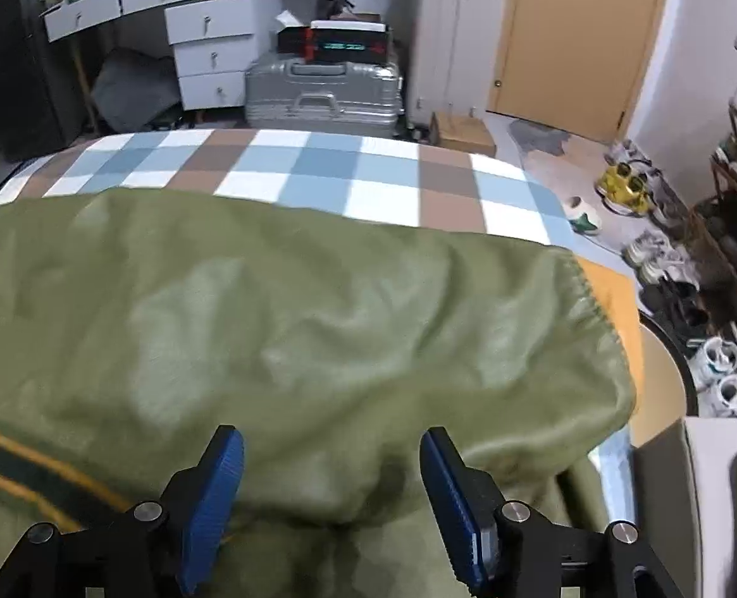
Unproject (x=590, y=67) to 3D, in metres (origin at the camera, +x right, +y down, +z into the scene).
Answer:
(1.119, -1.163, 1.454)

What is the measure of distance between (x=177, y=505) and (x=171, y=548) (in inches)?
0.46

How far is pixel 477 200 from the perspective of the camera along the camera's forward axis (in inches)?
14.22

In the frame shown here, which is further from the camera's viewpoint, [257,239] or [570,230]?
[570,230]

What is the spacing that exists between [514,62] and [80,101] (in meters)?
2.098

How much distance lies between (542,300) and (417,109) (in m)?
1.260

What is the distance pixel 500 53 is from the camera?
1506mm

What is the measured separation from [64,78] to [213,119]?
2.823 ft

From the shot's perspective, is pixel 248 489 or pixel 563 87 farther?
pixel 563 87

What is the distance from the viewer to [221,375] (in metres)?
0.159

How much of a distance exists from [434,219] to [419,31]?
1.093 meters

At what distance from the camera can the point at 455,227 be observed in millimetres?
327

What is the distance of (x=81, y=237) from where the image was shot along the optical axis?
0.197 metres

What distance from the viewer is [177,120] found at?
1.392 m

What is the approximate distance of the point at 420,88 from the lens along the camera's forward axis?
3.936ft

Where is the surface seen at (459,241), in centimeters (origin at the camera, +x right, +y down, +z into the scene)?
(5.3, -3.4, 22.0)

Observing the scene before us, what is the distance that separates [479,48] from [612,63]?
3.210ft

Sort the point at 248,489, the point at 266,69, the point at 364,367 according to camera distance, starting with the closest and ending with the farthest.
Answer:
the point at 248,489
the point at 364,367
the point at 266,69

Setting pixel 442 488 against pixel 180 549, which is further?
pixel 442 488

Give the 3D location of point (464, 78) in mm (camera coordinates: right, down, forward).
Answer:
(340, -760, 1165)

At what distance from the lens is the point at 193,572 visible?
56 mm

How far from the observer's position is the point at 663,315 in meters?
0.860

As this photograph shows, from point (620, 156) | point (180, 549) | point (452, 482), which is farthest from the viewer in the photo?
point (620, 156)
